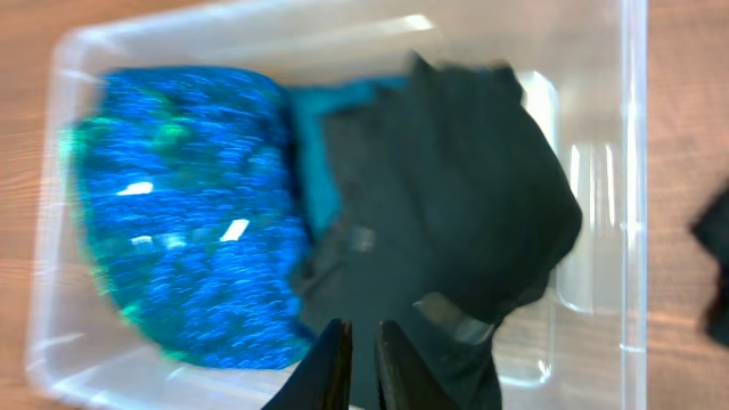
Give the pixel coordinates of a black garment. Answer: [457, 195]
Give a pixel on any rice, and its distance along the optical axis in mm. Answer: not in view
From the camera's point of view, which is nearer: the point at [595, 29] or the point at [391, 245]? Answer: point at [391, 245]
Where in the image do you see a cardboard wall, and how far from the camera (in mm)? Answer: no cardboard wall in this image
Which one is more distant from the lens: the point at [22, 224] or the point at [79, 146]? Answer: point at [22, 224]
